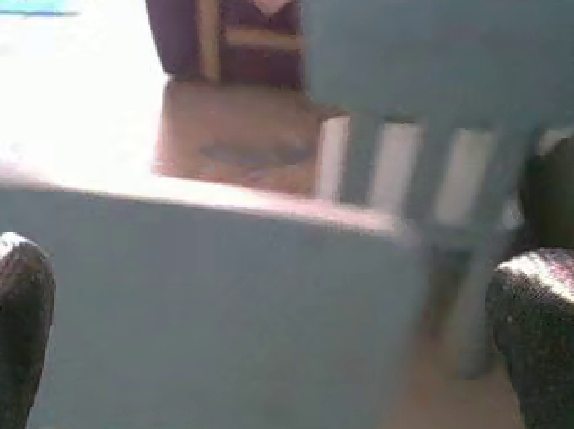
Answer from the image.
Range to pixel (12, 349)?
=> 81 millimeters.
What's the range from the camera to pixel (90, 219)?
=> 388 millimeters.
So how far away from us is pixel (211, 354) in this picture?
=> 415 millimeters.
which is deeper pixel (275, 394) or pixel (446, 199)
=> Pixel (446, 199).
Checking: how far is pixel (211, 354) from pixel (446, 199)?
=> 630 millimeters.
